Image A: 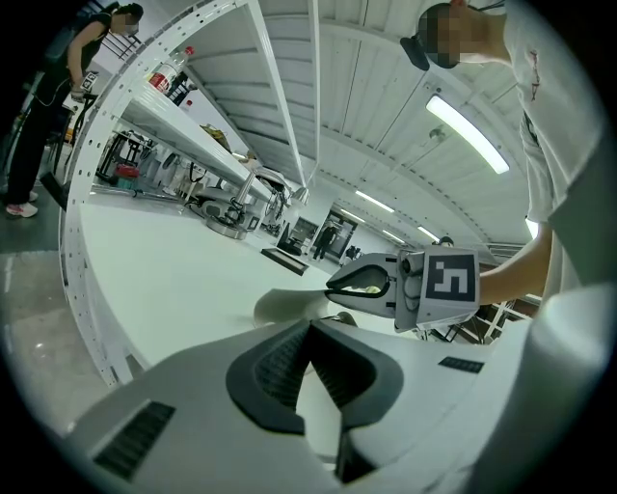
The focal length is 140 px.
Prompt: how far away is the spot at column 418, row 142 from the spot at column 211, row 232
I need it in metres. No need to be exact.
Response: 2.8 m

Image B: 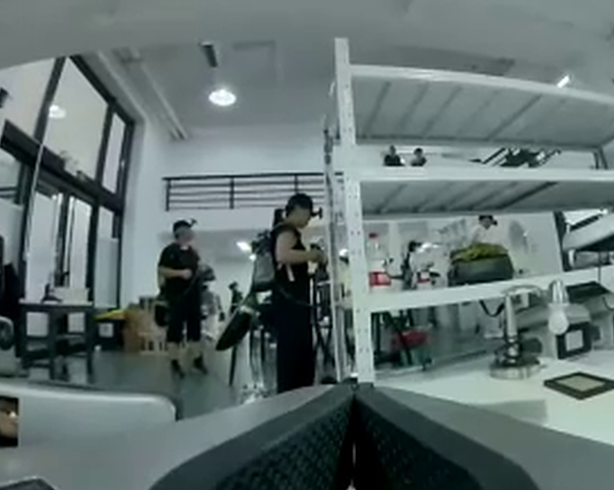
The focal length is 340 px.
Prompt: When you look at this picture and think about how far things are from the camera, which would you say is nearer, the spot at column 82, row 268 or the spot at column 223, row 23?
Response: The spot at column 223, row 23

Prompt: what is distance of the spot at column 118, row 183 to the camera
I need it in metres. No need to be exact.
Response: 5.9 m

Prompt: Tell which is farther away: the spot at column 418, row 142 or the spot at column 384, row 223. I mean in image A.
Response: The spot at column 384, row 223

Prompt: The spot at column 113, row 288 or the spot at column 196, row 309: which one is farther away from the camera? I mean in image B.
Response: The spot at column 113, row 288

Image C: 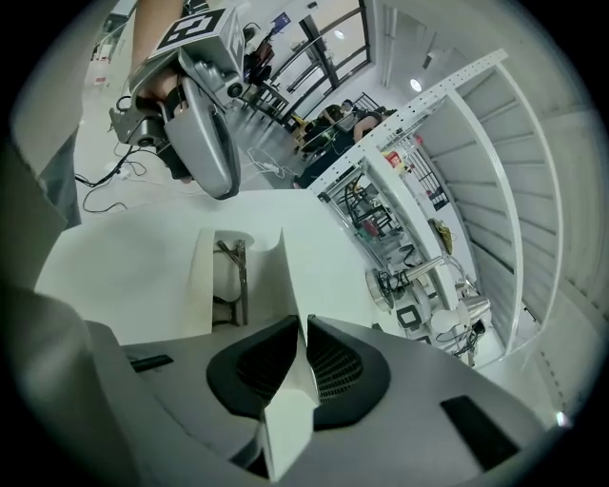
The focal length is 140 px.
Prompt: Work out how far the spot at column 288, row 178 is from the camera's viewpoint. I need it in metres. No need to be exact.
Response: 1.8 m

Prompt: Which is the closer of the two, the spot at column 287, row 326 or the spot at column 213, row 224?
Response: The spot at column 287, row 326

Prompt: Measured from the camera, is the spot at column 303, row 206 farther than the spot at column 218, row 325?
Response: Yes

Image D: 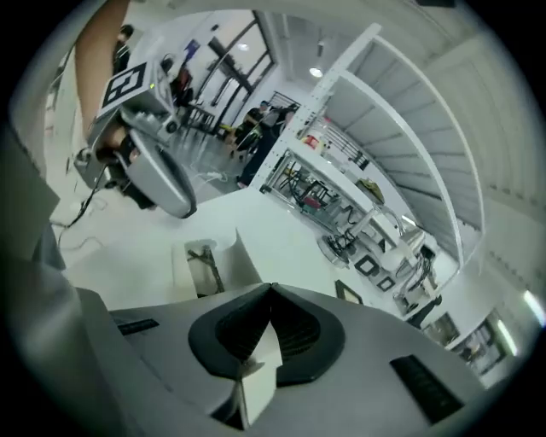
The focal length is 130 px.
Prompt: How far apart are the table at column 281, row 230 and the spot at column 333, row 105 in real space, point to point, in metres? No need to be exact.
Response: 0.9 m

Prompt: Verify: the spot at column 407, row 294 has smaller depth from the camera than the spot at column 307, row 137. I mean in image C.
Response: Yes

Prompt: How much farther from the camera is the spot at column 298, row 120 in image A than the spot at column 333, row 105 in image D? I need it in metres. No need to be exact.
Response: 0.5 m

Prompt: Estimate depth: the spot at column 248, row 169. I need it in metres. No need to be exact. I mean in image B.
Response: 6.4 m

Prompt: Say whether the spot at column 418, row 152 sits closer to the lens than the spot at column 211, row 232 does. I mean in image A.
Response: No

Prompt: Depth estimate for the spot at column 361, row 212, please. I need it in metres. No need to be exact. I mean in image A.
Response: 4.0 m

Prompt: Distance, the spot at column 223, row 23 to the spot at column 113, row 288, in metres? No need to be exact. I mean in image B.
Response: 5.2 m

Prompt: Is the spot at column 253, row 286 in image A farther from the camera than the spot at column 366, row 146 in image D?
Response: No

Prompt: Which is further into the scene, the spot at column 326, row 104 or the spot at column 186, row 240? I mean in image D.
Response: The spot at column 326, row 104

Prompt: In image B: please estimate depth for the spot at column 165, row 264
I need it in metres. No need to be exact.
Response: 3.5 m

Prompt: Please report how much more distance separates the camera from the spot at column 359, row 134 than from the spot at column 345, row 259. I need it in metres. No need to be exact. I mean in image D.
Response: 0.3 m

